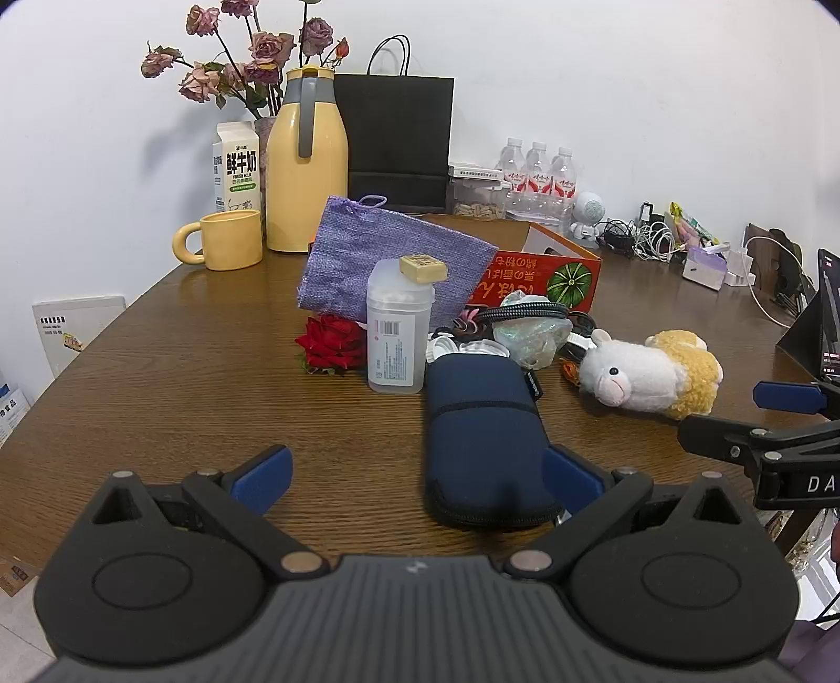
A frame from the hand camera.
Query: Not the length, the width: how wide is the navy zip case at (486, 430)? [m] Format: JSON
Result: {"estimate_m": 0.070}
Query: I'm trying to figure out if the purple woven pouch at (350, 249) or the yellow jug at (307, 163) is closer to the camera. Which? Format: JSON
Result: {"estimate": "purple woven pouch"}
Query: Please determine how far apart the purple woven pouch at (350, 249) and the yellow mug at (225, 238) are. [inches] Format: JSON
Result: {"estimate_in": 12.8}
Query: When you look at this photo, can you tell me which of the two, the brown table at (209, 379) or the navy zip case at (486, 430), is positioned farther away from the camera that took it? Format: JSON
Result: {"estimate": "brown table"}
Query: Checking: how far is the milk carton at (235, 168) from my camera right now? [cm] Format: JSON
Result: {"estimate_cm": 58.7}
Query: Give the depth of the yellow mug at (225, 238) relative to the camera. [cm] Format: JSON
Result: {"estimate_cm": 49.5}
